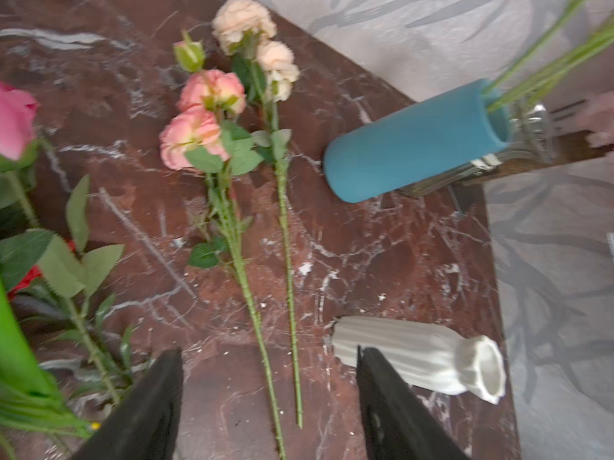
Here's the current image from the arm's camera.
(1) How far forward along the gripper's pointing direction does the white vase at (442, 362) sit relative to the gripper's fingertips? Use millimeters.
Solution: 124 millimeters
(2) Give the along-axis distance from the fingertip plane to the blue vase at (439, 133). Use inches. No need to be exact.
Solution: 10 inches
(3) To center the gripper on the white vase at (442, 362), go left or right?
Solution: right
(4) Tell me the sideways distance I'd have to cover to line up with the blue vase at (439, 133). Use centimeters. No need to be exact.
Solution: 18 centimeters to the right
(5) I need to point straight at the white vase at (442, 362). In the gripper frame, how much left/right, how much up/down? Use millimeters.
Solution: 164 millimeters to the right / 173 millimeters down
